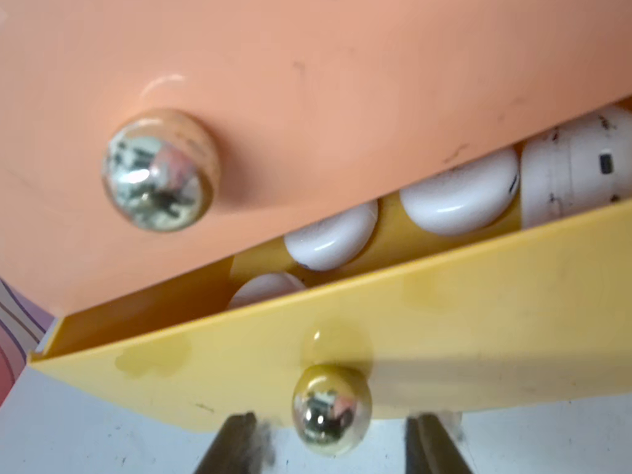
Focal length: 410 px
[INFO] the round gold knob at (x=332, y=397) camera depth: 12.7 centimetres
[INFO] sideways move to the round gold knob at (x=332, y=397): Left: 0.3 centimetres
